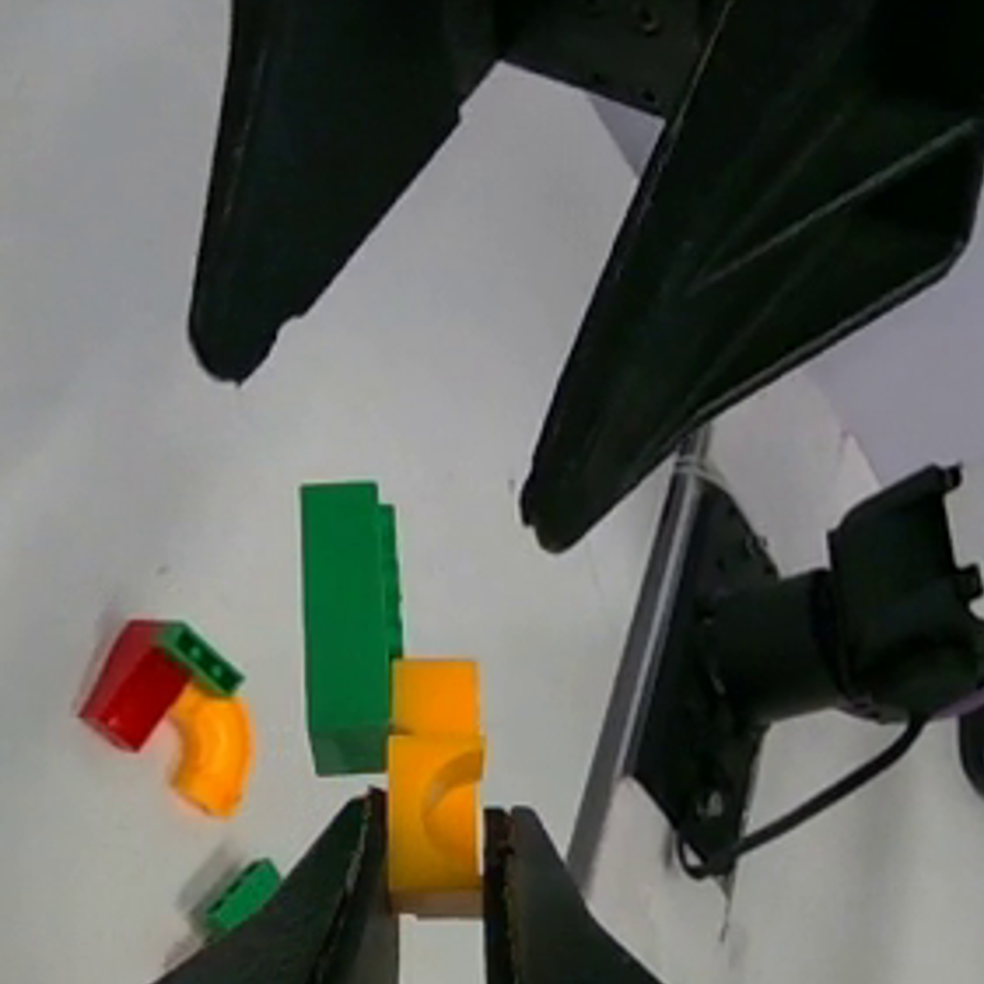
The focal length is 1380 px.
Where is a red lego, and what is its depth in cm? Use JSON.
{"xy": [138, 681], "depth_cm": 35.1}
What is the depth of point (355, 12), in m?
0.189
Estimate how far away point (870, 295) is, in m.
0.193
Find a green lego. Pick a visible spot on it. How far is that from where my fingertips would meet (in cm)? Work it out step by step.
Where the fingertips would meet: at (441, 833), depth ≈ 14.9 cm
Green lego: at (348, 537), depth ≈ 16.1 cm
Forward = object depth - fingertip depth = 16.1 - 14.9 = 1.2 cm
Right of the fingertips ≈ -1.1 cm
Down from the fingertips ≈ -3.3 cm
Distance = √(forward² + right² + down²) = √(1.2² + (-1.1)² + (-3.3)²) = 3.7 cm
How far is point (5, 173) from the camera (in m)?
0.377
